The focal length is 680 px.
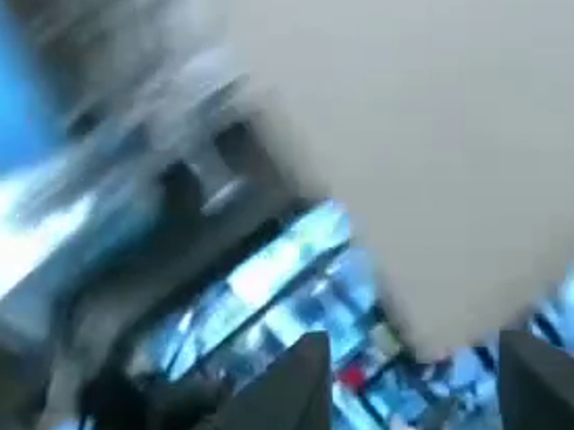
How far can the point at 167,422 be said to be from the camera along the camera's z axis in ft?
1.753

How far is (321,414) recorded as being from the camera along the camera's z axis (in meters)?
0.084

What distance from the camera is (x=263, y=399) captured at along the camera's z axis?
0.078 meters

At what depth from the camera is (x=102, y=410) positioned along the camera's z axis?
55.1 cm

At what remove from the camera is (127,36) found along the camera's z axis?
201.8cm
